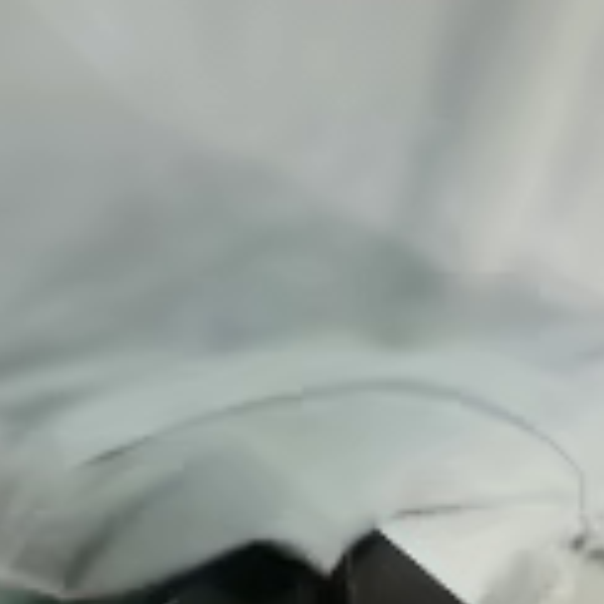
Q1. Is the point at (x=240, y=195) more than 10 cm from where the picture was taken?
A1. Yes

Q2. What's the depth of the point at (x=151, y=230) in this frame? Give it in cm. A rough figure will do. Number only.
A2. 18

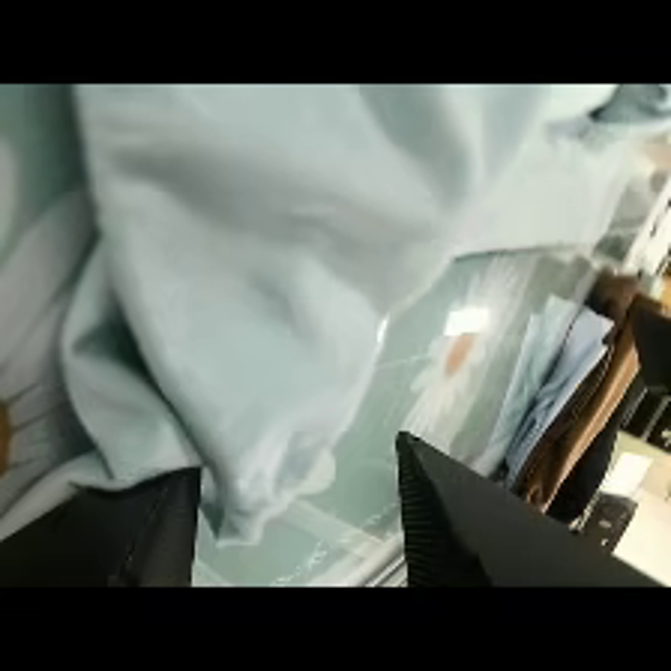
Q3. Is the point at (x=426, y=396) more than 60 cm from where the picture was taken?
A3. No

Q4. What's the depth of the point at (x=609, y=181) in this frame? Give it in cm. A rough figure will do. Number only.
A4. 51

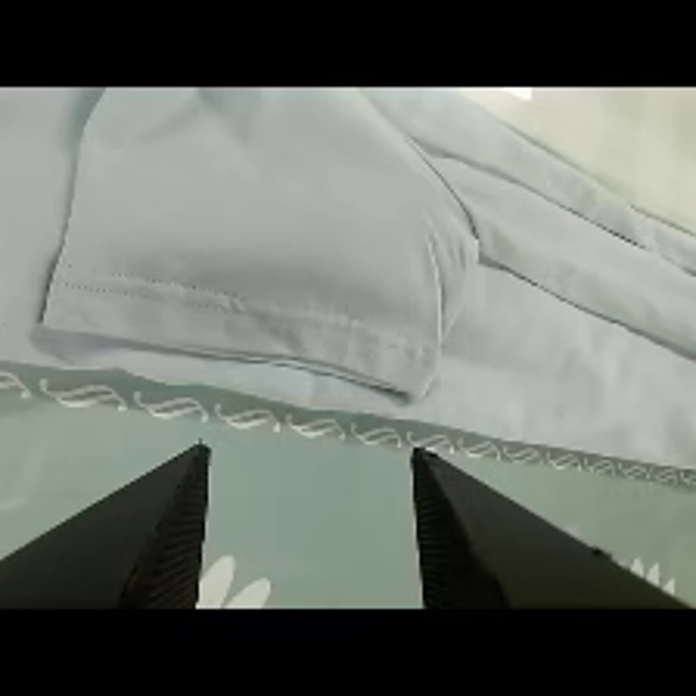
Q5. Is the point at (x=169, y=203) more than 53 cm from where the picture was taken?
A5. No

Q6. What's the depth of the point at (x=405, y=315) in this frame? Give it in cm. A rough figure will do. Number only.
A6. 36

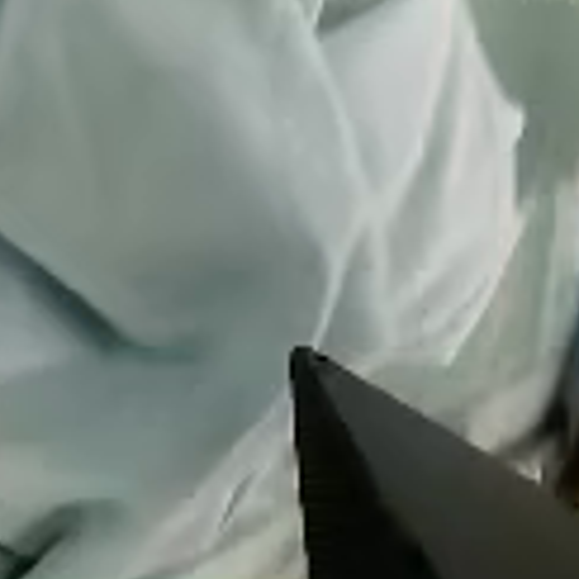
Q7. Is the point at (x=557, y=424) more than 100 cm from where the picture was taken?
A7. No

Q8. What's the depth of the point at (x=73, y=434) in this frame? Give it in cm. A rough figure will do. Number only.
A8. 32

